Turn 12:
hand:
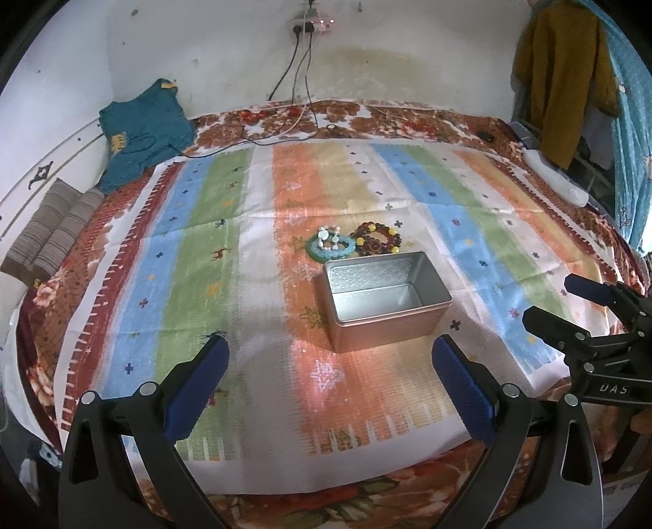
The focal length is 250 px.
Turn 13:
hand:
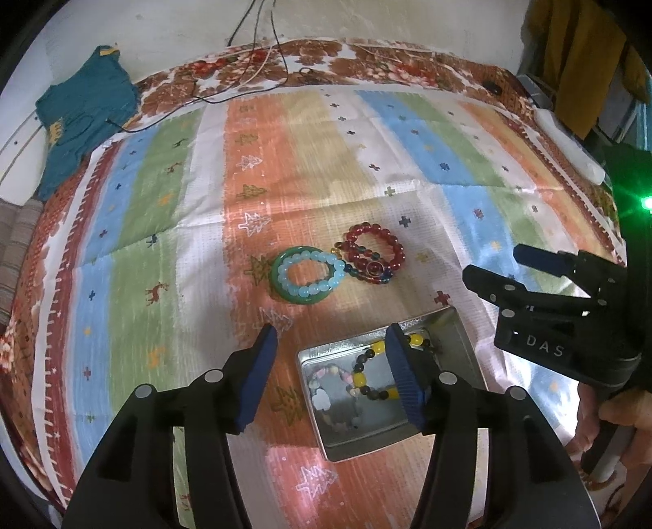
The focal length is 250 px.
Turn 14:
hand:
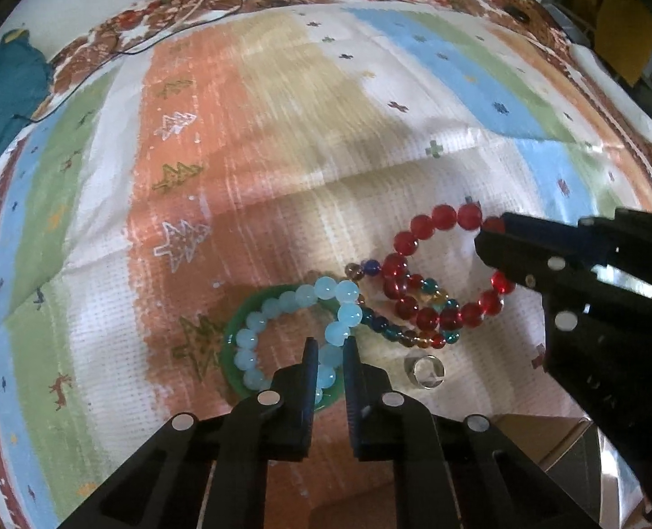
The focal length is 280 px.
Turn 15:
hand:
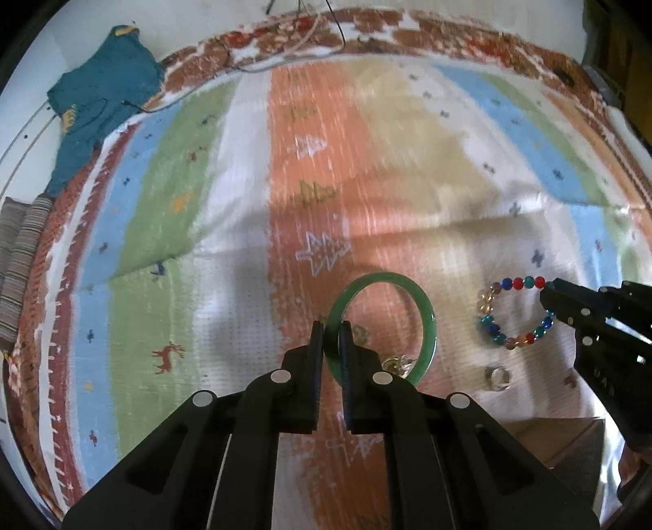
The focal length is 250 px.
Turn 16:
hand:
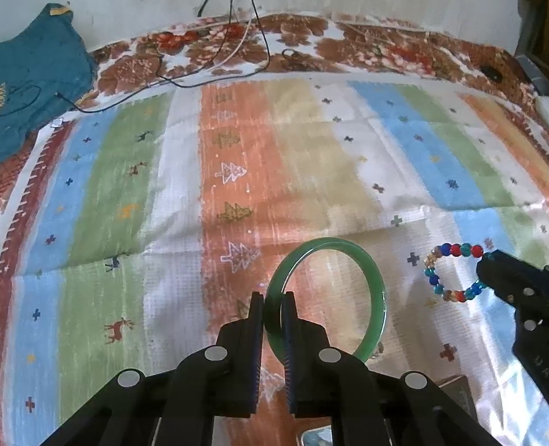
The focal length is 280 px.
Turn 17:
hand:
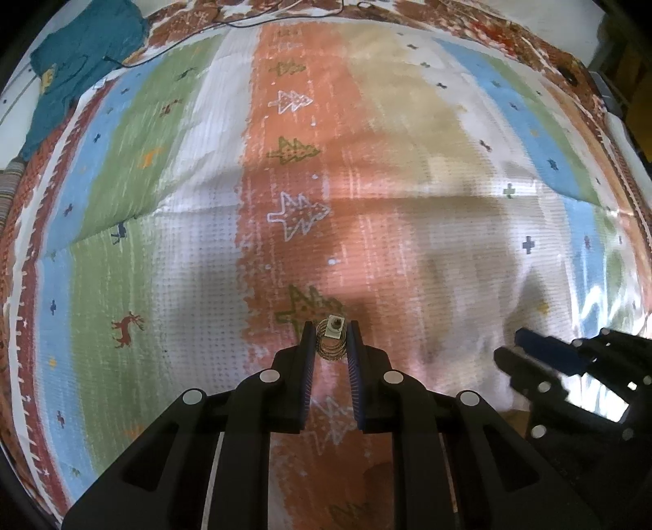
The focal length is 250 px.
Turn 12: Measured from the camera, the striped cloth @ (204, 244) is 16.2 inches away.
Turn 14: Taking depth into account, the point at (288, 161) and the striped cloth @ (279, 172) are 0.4 inches apart.
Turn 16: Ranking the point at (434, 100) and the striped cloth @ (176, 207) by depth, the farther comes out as the point at (434, 100).
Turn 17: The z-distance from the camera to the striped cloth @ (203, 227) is 6.1 inches.
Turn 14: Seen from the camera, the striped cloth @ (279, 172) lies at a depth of 7.1 inches.
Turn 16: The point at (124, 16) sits 24.5 inches from the camera.
